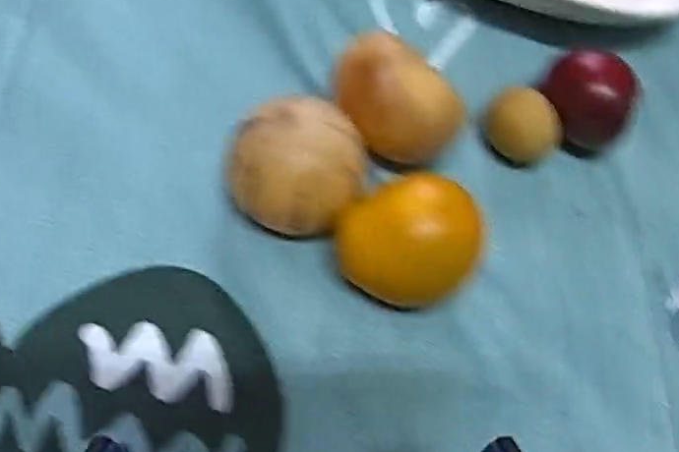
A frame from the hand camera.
Input: Suppose the red fruit near (592, 86) leans over sideways onto the tan fruit near (297, 157). Which side of the red fruit near (592, 86) should be propped, left or right, camera's view?
Output: left
Input: If the red fruit near (592, 86) were moved slightly leftward in the frame, would it get farther from the tan fruit near (297, 157) in the image?
Output: no
Input: With scissors working down from the picture's top, which of the tan fruit near (297, 157) or the red fruit near (592, 86) do they reach first?
Output: the red fruit
